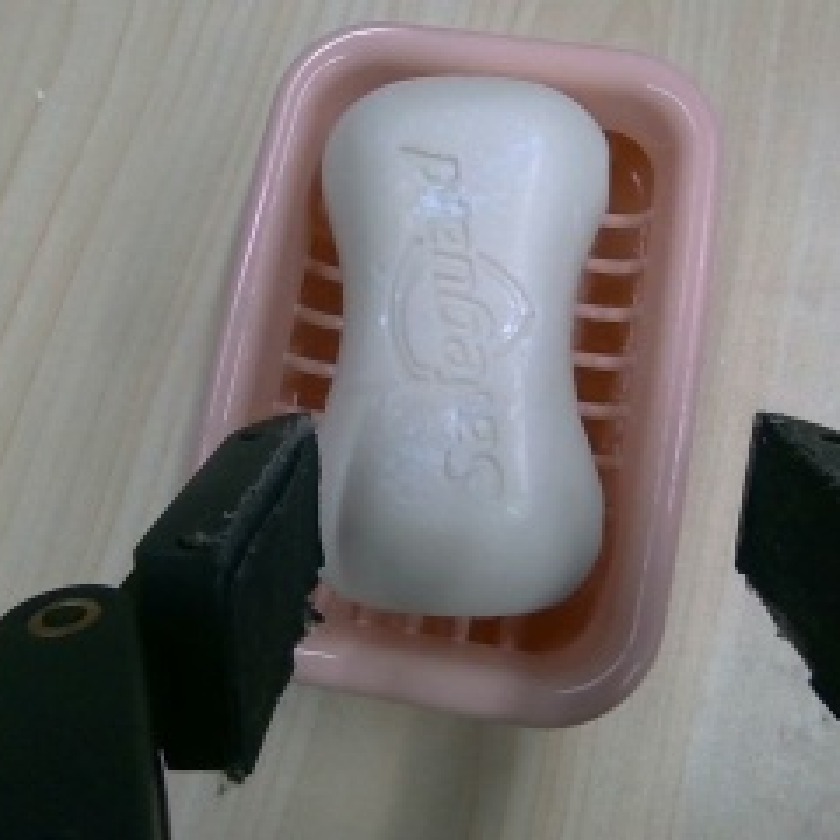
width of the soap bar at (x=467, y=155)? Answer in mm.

36 millimeters

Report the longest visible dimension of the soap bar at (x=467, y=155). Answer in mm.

87 millimeters

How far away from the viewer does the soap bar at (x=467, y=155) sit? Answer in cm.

12.1 centimeters

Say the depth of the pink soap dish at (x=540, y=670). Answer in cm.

12.8 centimeters

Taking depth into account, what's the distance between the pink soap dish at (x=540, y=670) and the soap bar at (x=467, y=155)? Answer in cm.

8.6 centimeters

